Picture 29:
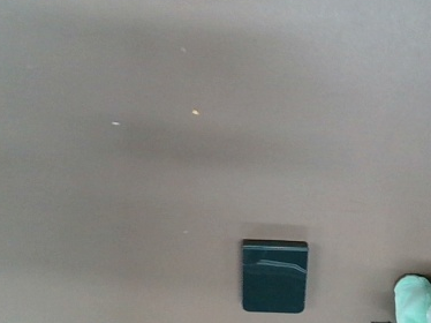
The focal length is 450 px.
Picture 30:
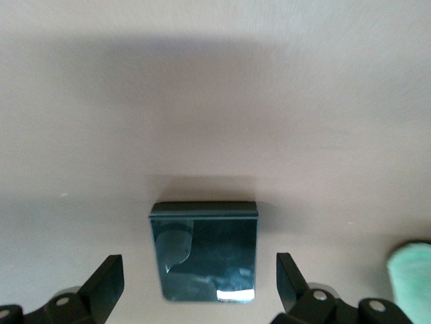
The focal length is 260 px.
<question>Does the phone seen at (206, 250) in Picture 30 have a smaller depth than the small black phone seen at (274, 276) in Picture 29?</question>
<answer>Yes.</answer>
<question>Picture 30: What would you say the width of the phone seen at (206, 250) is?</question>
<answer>6.5 cm.</answer>
